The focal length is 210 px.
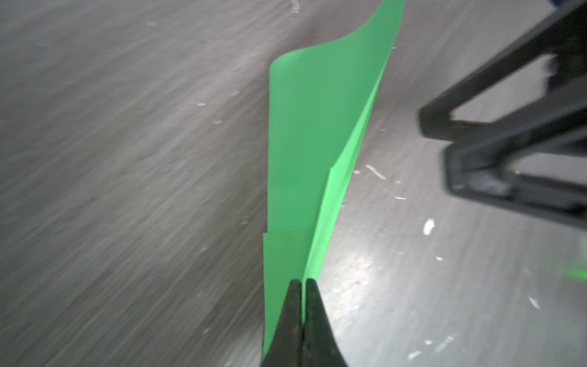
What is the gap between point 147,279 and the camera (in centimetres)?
10.2

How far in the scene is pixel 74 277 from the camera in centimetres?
9.5

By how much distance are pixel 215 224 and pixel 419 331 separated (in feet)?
0.48

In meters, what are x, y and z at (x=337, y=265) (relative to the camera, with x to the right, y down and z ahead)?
(0.023, 0.053, 0.130)

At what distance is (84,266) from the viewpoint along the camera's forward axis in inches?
3.80

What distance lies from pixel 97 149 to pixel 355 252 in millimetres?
156

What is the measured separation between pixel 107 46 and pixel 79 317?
0.13 meters

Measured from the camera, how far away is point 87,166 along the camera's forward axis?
0.10 meters

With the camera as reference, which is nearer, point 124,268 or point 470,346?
point 124,268

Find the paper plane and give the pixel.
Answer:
(305, 143)

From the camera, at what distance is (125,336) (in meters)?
0.10

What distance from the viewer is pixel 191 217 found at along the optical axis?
113mm

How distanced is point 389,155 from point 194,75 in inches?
5.70

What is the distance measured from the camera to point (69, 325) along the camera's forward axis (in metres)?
0.09

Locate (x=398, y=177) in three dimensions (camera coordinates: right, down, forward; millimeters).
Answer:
(74, 1, 156)

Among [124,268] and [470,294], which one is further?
[470,294]

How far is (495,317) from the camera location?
155 mm
